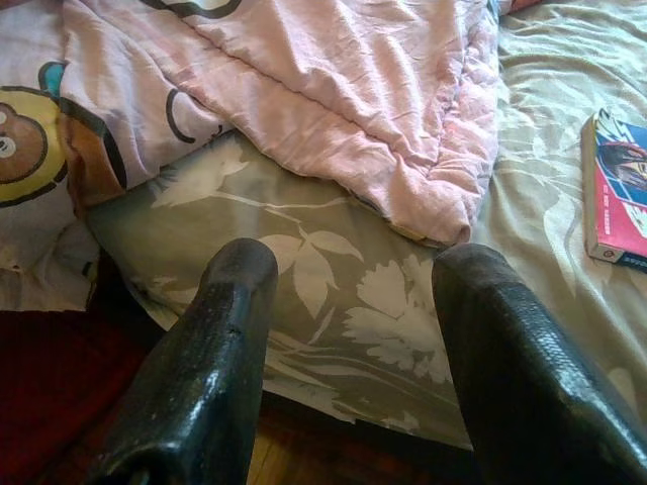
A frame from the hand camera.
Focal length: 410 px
Ranking the spot at [607, 300] and the spot at [190, 280] by depth, the farther comes out as the spot at [190, 280].
The z-distance from the camera to the spot at [306, 39] is 338 mm.
Relative to the camera, the spot at [499, 70] sits at a depth of 418 mm.
Ranking the spot at [624, 51] and the spot at [114, 253] by depth, the farther comes out as the spot at [624, 51].
The spot at [392, 231] sits 281 mm from the camera.
The spot at [392, 231] and the spot at [499, 70] are 259 mm apart.
